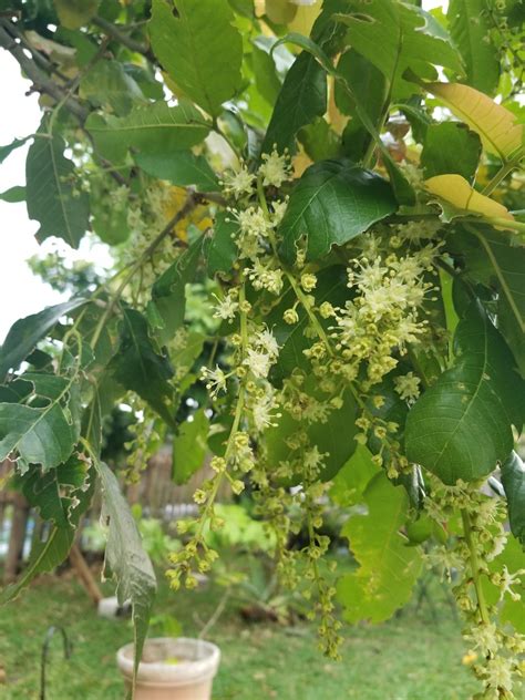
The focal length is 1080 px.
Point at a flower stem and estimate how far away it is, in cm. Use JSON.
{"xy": [474, 565], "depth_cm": 57.8}
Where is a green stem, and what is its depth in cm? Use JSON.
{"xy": [139, 266], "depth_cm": 78.6}
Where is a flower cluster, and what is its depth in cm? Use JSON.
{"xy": [383, 311], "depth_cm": 56.6}
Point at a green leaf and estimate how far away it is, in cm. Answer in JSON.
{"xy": [126, 557], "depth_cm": 62.6}
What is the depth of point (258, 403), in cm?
57.6
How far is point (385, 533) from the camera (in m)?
0.722
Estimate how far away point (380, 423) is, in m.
0.589
